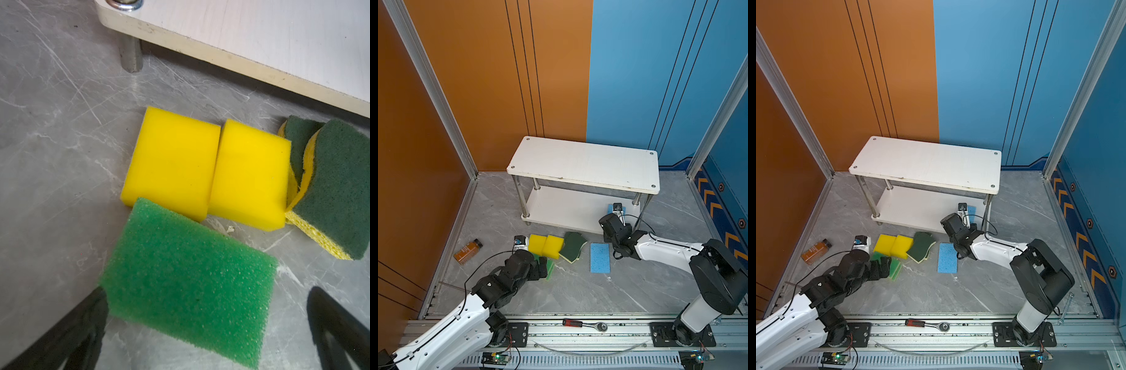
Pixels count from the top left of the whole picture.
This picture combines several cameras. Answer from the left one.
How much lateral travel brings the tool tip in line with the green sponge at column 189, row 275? Left by 1.2 cm
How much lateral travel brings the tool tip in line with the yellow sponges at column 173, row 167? Left by 2.9 cm
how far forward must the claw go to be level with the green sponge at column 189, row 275 3.8 cm
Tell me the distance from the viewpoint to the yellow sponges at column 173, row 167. 17.9 cm
